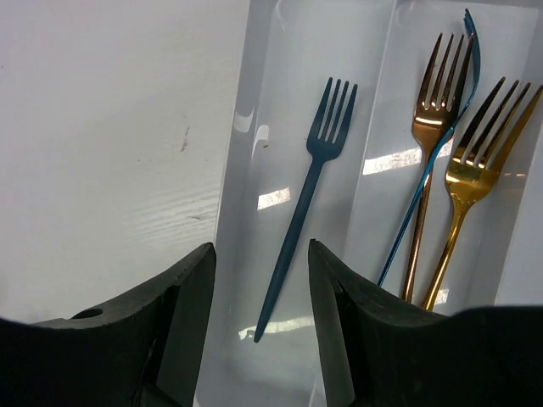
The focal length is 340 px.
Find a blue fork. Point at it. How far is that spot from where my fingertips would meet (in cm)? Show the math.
Where the fingertips would meet: pixel (261, 249), depth ≈ 14.9 cm
Blue fork: pixel (325, 144), depth ≈ 21.0 cm
Forward = object depth - fingertip depth = 21.0 - 14.9 = 6.1 cm
Right of the fingertips ≈ 3.8 cm
Down from the fingertips ≈ -5.8 cm
Total distance = sqrt(forward^2 + right^2 + down^2) = sqrt(6.1^2 + 3.8^2 + (-5.8)^2) = 9.2 cm
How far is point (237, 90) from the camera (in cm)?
22.6
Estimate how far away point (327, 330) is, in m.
0.099
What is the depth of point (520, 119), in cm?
17.7
